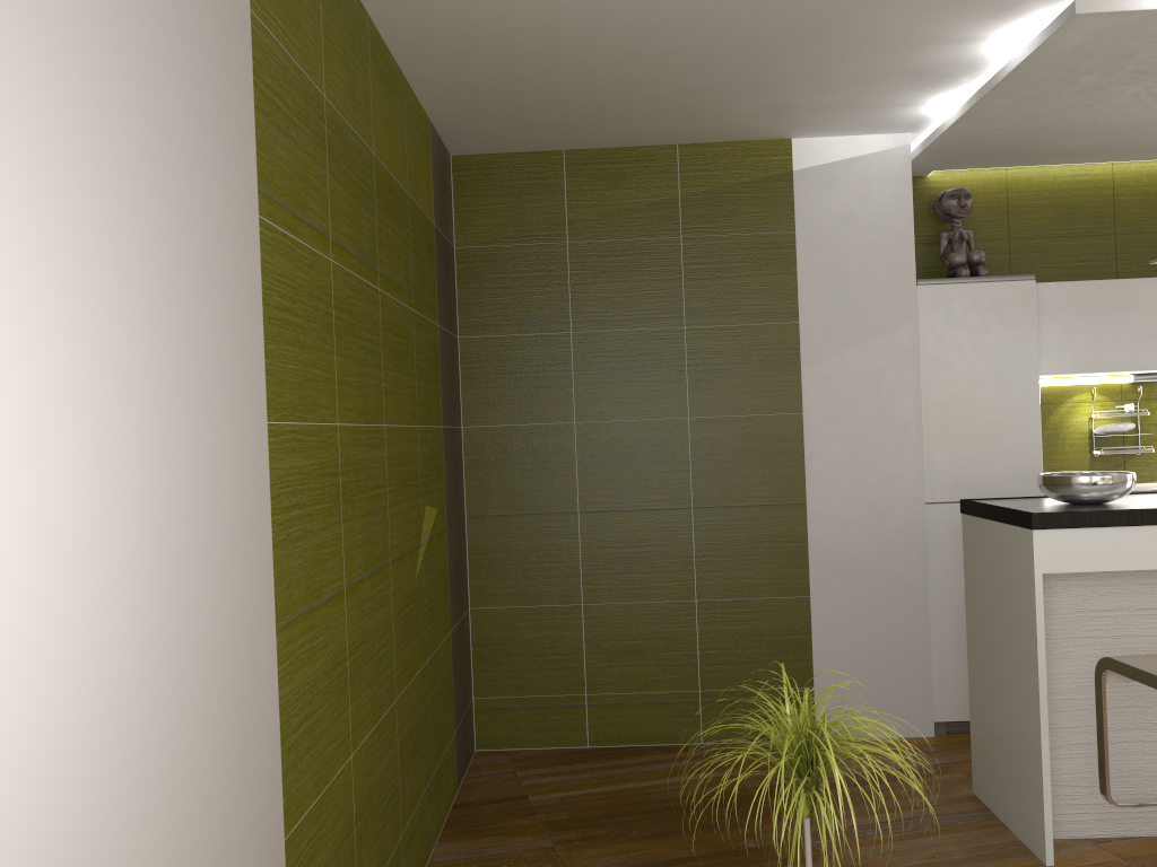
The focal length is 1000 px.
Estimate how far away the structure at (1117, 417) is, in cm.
493.3
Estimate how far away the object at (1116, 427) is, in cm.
490.2
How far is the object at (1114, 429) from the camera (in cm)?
490.1
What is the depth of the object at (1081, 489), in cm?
353.5
